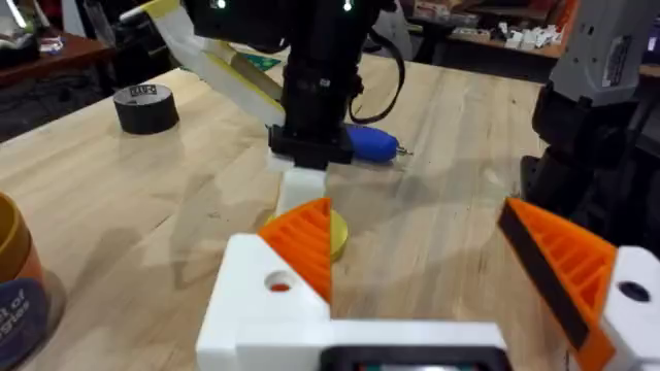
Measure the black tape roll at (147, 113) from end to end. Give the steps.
Real size ≈ 8.1 cm
Opposite edges: (119, 116), (173, 101)
Size in pixels = √((173 - 119)² + (116 - 101)²) = 56 px
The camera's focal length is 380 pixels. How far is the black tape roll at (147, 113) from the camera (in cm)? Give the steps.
Distance = focal length × real size / size in pixels = 380 × 8.1 / 56 = 55.0 cm
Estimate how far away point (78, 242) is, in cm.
38.9
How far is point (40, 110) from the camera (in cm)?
264.8
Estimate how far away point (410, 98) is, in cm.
75.0
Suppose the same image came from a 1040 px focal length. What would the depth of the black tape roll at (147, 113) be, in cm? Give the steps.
Distance = focal length × real size / size in pixels = 1040 × 8.1 / 56 = 150.4 cm
